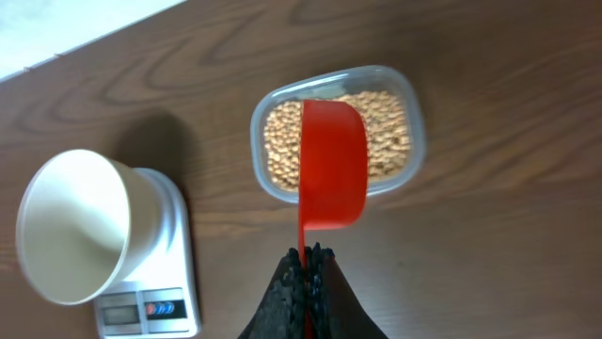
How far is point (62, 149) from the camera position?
49.8 cm

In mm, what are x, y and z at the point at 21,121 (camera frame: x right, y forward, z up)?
(-494, 539, 82)

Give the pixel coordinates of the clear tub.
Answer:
(417, 112)

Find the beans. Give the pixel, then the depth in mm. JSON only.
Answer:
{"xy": [386, 141], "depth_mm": 290}

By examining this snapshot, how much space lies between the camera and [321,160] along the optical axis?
0.10m

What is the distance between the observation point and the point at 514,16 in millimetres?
314

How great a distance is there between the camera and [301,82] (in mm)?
300

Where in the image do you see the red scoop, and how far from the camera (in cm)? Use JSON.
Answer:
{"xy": [331, 165], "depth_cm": 9.9}

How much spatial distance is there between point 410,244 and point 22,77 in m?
0.71

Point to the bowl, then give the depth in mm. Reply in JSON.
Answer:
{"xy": [71, 226], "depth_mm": 394}

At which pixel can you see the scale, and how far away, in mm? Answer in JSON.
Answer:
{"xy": [174, 273], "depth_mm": 378}

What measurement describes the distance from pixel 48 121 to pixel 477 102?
646 mm

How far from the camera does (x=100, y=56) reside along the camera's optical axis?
1.624 feet

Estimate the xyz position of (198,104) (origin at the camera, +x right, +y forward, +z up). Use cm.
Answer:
(-13.8, 42.3, 8.7)

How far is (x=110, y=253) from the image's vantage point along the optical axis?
15.66 inches

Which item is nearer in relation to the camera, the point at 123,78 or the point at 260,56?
the point at 260,56

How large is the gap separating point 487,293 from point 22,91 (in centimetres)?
77.4

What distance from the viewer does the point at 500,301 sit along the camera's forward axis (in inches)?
11.36

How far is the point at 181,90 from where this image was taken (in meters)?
0.44

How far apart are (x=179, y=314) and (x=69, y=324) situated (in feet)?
0.70

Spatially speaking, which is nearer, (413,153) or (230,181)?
(413,153)

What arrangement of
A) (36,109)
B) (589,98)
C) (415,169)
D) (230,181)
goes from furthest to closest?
(36,109)
(230,181)
(589,98)
(415,169)
